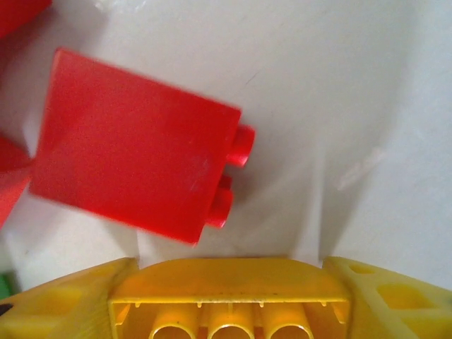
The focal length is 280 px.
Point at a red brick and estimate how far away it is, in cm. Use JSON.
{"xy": [134, 169], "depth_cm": 5.7}
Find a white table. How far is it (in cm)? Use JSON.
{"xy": [367, 106], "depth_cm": 8.4}
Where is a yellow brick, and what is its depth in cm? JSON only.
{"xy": [229, 300], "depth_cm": 6.6}
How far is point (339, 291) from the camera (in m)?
0.07
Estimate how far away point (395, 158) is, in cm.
8.7
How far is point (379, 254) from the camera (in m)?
0.09
